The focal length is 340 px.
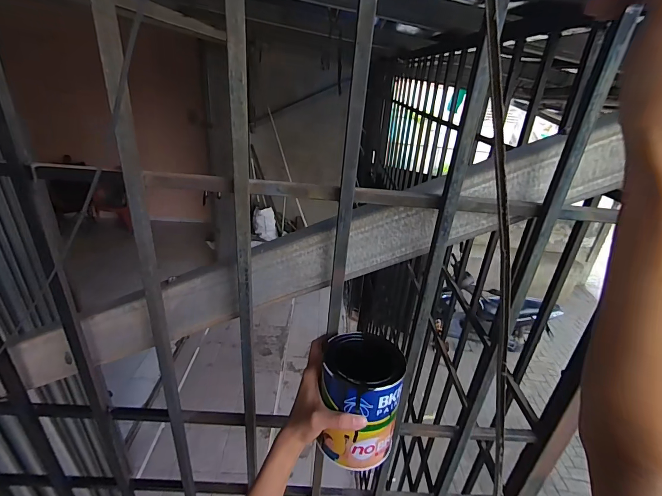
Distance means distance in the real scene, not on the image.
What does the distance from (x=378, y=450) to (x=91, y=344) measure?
420mm

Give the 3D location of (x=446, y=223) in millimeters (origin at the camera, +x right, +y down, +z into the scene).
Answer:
(131, -27, 385)

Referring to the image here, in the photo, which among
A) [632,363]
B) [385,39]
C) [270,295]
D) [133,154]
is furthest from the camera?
[385,39]

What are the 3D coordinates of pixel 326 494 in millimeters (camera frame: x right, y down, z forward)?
(-8, 454, 628)

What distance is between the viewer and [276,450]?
1.301 ft

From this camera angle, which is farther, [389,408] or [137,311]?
[137,311]

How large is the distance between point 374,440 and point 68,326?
1.348ft

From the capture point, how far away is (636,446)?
234mm

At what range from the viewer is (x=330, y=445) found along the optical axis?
16.06 inches

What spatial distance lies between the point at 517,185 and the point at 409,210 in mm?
130

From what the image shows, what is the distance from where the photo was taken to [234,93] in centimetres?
32.3

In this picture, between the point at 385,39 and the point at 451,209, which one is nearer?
the point at 451,209

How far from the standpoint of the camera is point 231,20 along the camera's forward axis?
297 mm

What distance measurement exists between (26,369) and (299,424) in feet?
1.431

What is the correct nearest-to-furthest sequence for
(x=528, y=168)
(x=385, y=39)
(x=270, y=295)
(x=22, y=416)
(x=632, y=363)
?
(x=632, y=363), (x=528, y=168), (x=270, y=295), (x=22, y=416), (x=385, y=39)

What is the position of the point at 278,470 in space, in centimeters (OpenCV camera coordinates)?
(-6.0, 25.2, 38.8)

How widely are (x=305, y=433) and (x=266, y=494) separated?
0.248 feet

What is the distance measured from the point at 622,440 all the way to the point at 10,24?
1826 millimetres

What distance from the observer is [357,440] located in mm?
389

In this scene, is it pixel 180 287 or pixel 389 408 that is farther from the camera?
pixel 180 287

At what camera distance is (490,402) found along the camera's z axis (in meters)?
0.744

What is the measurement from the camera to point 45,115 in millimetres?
1396

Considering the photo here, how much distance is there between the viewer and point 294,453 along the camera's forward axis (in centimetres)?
39.2
